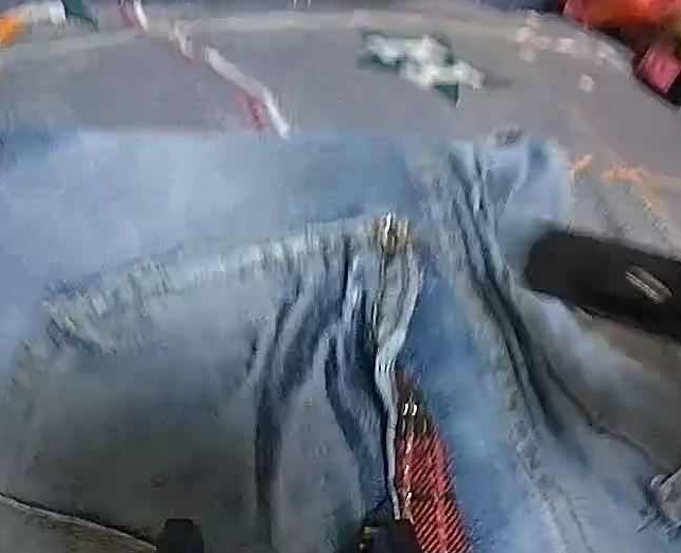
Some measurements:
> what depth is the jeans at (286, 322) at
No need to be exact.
Roughly 15 cm from the viewpoint.
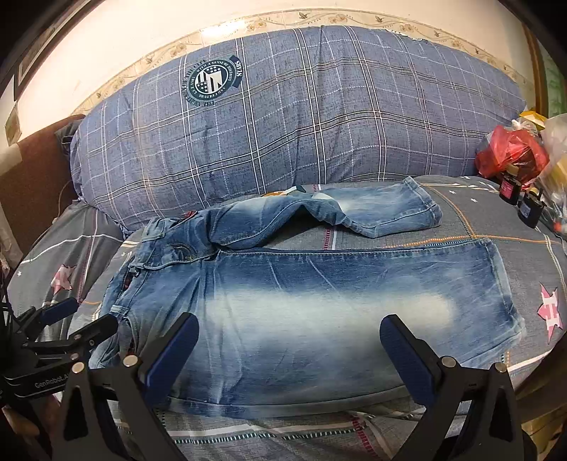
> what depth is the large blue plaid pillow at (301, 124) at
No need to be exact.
Roughly 43 cm from the viewpoint.
